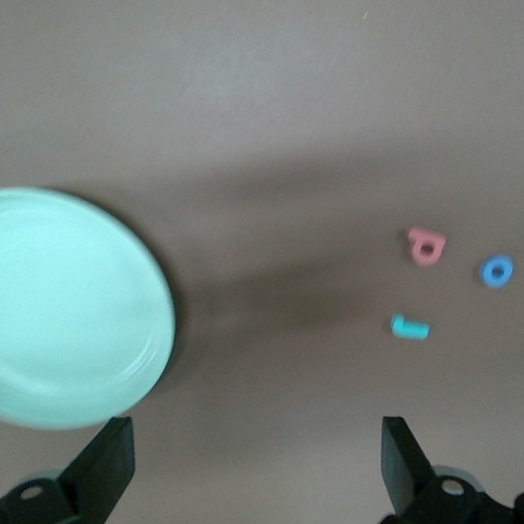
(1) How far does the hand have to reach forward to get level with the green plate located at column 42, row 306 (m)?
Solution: 0.175
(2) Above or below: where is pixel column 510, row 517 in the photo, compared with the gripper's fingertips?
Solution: below
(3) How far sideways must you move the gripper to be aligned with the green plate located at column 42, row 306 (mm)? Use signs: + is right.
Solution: -185
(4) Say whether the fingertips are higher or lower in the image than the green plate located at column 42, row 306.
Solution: lower
